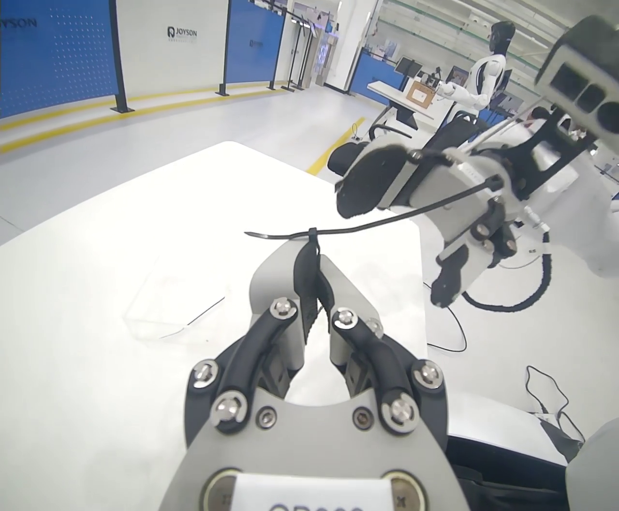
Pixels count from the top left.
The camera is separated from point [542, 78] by 5 inches.
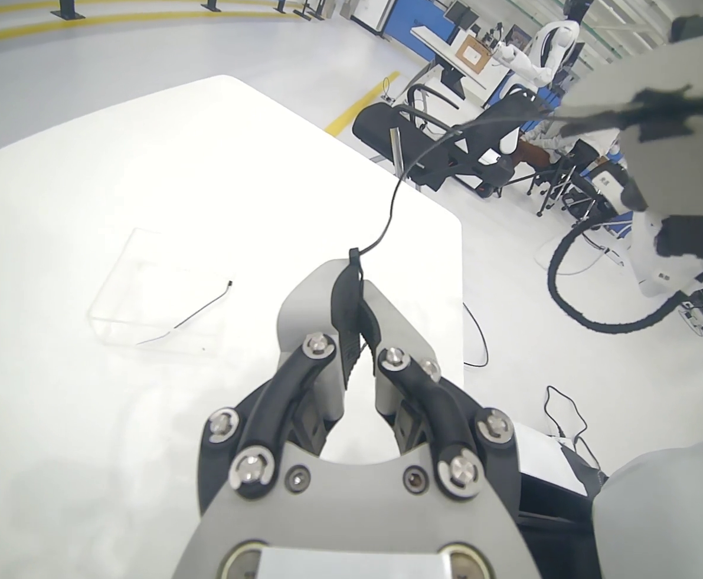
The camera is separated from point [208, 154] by 16 inches.
